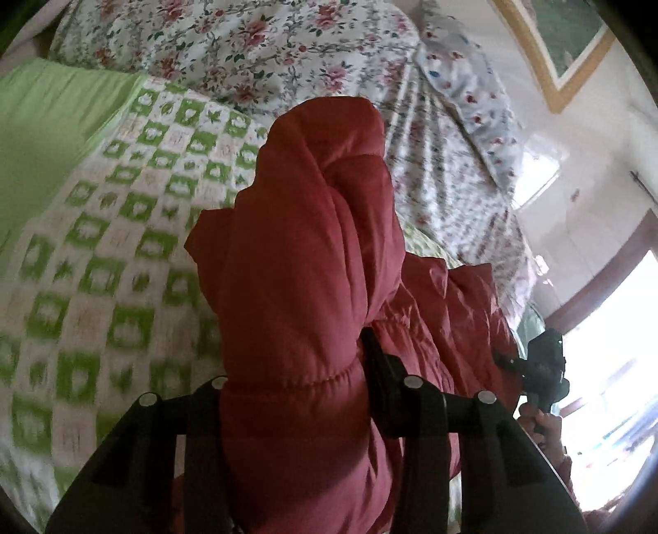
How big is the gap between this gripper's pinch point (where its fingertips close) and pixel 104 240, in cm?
19.5

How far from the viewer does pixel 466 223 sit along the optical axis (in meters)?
0.642

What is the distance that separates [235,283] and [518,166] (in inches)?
27.57

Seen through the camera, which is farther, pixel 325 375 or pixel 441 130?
pixel 441 130

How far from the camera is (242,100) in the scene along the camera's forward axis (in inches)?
11.92

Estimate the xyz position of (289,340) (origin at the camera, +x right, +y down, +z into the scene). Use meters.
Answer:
(-0.009, 0.021, 0.072)

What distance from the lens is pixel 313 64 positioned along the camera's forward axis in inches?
10.63

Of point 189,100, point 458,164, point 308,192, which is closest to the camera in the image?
point 308,192

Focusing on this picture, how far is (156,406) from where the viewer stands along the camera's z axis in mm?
60

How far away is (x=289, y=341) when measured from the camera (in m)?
0.072

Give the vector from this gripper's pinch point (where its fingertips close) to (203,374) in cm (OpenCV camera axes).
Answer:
(-8.4, 4.1, 3.0)

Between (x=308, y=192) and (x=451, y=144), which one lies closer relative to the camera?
(x=308, y=192)

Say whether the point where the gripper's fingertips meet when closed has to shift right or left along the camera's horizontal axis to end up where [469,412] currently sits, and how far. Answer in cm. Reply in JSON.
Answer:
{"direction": "right", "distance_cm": 5.0}

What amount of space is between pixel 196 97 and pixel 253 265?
1.171 feet

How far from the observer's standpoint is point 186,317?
176 mm

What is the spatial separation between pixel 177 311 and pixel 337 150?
0.161 m

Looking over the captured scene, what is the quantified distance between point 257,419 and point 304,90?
0.387m

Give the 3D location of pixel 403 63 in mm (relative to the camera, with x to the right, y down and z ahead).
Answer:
(134, -327, 285)

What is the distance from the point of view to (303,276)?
7.8 cm

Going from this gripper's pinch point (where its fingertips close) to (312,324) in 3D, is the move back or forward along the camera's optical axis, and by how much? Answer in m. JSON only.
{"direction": "back", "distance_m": 0.056}

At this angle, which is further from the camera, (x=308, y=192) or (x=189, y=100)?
(x=189, y=100)

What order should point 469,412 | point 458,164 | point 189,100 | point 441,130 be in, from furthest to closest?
point 458,164
point 441,130
point 189,100
point 469,412

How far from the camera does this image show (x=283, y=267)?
0.079 metres

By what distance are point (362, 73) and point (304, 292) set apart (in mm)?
377

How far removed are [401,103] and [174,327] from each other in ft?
1.466

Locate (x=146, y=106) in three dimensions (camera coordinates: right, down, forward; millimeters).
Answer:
(-244, -232, 241)

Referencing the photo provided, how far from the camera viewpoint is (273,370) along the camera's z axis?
0.071m
